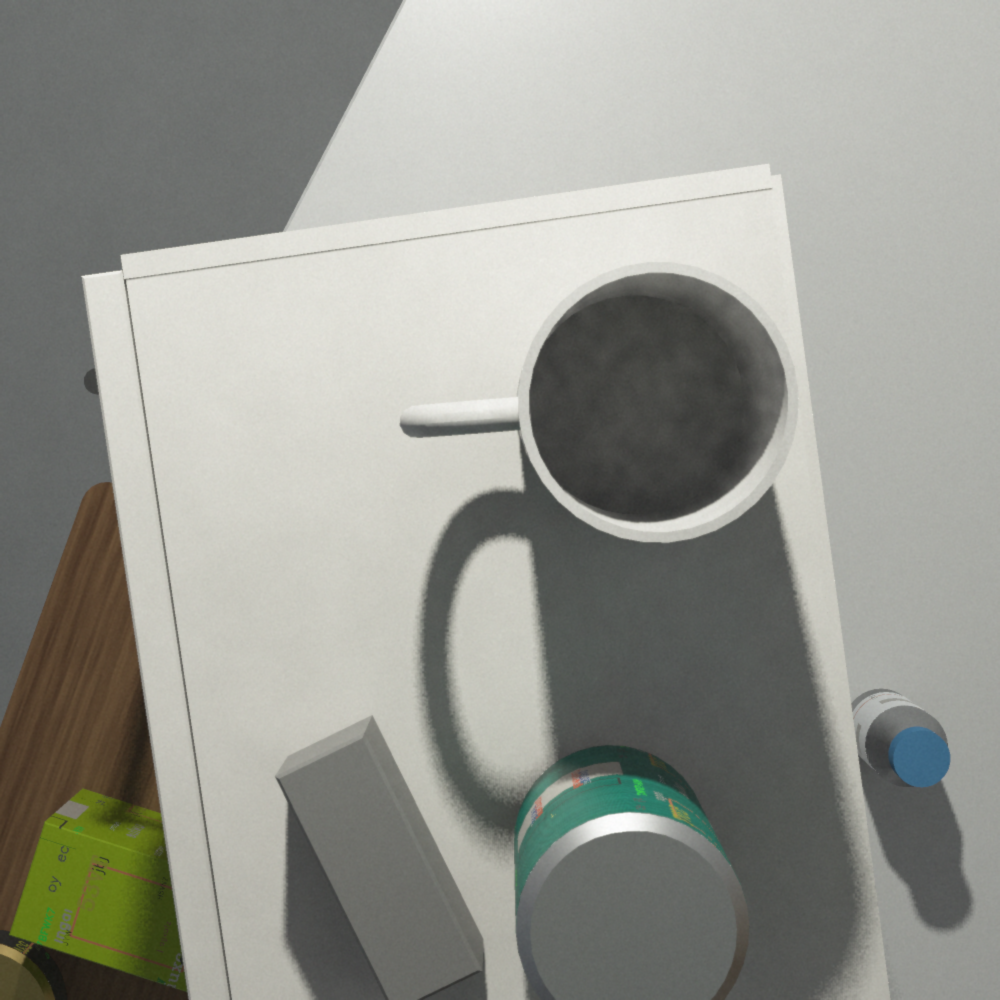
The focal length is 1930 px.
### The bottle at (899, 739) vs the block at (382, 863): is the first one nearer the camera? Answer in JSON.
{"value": false}

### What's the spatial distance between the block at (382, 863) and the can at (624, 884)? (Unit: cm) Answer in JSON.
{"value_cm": 11.1}

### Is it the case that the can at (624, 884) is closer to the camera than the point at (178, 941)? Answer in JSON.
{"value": true}

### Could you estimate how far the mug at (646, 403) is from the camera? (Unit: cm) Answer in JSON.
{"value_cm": 65.4}

